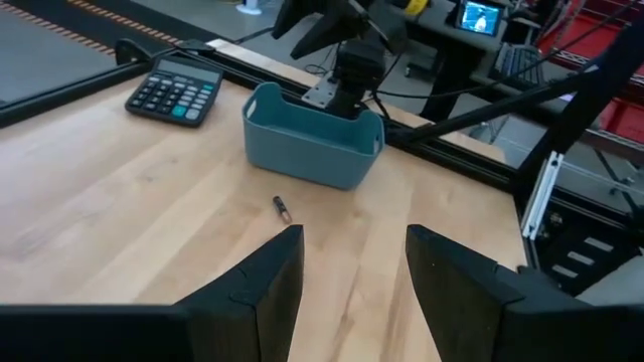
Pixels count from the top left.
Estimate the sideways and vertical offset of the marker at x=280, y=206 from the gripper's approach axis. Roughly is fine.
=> Left 7 cm, down 12 cm
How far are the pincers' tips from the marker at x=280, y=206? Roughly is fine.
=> About 33 cm
